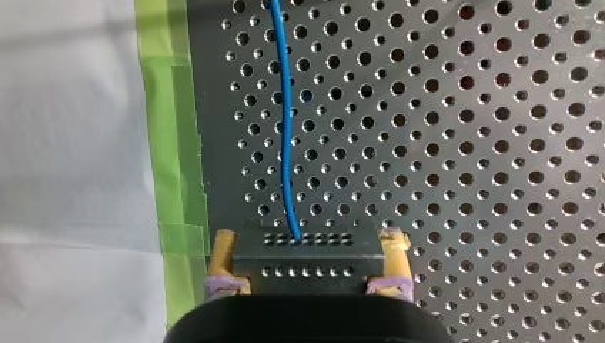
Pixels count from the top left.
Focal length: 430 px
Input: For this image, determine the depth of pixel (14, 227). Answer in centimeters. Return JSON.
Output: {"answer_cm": 40.5}
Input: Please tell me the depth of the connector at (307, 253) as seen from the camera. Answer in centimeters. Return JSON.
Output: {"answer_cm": 11.2}
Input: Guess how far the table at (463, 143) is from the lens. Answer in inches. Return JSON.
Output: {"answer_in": 10.7}
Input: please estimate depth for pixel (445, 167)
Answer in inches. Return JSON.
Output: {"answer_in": 10.9}
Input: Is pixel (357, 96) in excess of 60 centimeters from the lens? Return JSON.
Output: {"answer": false}
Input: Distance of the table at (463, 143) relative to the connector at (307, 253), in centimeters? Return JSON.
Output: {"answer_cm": 19.5}
